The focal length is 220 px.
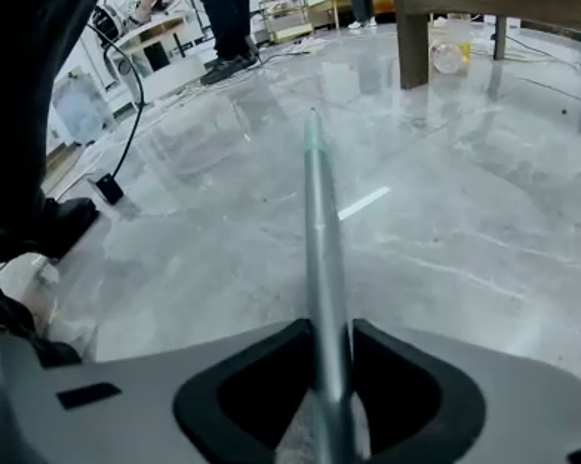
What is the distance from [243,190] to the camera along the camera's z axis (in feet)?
0.819

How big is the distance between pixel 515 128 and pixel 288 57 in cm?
123.0

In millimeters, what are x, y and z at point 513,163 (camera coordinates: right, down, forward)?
(212, -63, 146)

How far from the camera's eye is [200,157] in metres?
0.361

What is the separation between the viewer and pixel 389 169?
0.196m

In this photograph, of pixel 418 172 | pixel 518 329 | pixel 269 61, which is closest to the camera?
pixel 518 329

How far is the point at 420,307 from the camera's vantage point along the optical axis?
0.112 metres

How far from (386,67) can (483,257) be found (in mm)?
567

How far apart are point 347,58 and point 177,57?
13.569ft

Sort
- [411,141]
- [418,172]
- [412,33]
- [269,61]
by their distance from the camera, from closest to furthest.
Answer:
[418,172] → [411,141] → [412,33] → [269,61]

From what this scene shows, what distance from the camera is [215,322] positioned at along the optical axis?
0.153m

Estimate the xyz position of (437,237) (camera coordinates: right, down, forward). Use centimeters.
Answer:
(10.1, 0.6, 13.4)

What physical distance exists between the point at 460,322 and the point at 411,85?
404mm

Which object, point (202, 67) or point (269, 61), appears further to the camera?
point (202, 67)

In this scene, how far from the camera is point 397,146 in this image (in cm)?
21.7

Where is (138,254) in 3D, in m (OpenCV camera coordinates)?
(-0.174, 0.027, 0.240)

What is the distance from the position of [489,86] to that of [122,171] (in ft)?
2.718

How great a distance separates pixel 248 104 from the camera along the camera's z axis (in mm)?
511

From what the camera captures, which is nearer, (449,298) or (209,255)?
(449,298)

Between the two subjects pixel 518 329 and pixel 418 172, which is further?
pixel 418 172

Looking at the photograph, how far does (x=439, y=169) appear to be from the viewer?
17.4 cm

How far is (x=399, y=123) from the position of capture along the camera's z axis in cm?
24.8

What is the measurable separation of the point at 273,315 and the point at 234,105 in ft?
1.877
